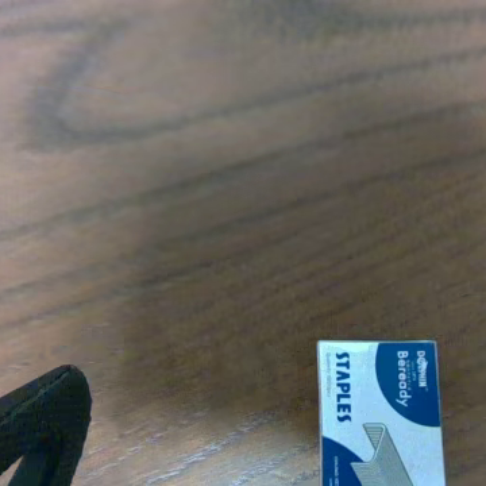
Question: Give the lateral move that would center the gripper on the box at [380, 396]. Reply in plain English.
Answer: In the left-right direction, the box at [380, 396] is displaced from the claw by 0.022 meters to the right.

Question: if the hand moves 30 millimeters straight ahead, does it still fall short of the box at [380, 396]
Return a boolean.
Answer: False

